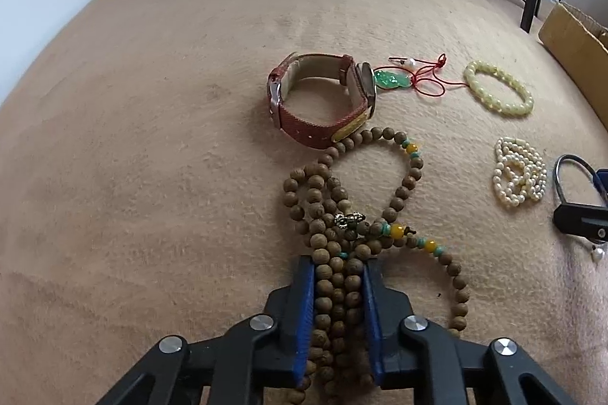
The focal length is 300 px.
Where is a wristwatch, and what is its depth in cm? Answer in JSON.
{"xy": [354, 77], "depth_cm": 15.2}
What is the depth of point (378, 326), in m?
0.080
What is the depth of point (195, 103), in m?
0.154
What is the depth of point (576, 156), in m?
0.170
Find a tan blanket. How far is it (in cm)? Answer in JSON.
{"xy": [121, 216], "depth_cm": 11.7}
